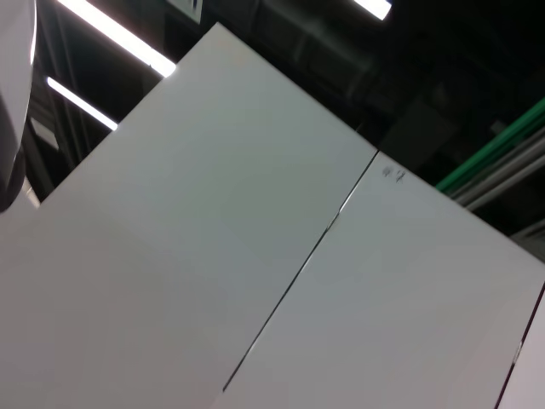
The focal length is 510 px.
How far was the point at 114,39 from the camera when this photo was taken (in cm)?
391.8

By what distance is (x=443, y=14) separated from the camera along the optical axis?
2.624 metres

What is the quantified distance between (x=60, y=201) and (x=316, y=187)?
1.419ft

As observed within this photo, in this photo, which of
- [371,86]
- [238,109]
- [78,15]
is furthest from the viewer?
[78,15]

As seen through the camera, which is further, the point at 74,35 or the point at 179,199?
the point at 74,35

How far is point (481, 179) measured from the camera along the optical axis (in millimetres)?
3174

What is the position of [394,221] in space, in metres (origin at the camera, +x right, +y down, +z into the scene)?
(0.218, 0.030, 0.965)

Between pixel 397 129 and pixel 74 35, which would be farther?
pixel 74 35

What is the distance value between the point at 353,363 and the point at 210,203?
35.8cm

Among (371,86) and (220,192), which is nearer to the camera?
(220,192)

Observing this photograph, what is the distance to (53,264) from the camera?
2.576 feet

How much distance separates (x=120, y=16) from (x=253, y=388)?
385.0 cm

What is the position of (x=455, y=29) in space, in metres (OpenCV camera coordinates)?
(0.903, -0.902, 2.661)

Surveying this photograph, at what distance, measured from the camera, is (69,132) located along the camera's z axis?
6265 millimetres

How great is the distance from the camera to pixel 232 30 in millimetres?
3473

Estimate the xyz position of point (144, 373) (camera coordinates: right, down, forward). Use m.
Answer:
(-0.199, 0.250, 0.773)

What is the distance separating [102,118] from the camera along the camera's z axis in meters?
5.551

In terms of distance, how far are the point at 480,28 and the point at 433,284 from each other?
207.2cm

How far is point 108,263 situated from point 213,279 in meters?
0.165

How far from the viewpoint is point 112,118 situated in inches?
217.17

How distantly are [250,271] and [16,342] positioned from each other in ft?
1.177

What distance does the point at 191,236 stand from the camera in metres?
0.854

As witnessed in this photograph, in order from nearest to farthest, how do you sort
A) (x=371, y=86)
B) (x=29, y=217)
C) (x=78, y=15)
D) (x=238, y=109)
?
(x=29, y=217) < (x=238, y=109) < (x=371, y=86) < (x=78, y=15)
